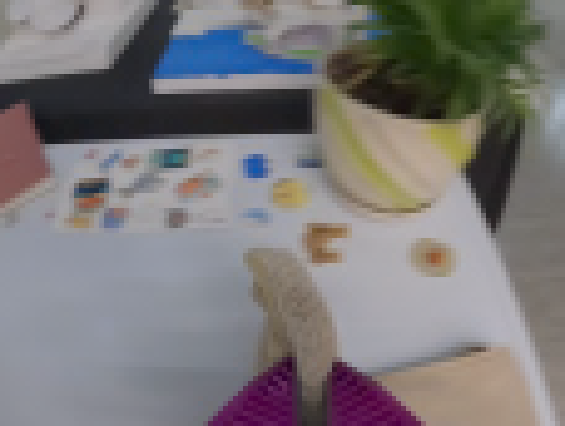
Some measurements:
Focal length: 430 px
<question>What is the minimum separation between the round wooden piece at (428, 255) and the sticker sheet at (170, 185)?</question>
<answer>0.201 meters.</answer>
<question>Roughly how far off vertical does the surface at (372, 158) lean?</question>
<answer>3 degrees.</answer>
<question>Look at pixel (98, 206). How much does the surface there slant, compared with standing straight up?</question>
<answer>89 degrees.</answer>
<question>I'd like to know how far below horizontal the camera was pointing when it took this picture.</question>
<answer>46 degrees.</answer>
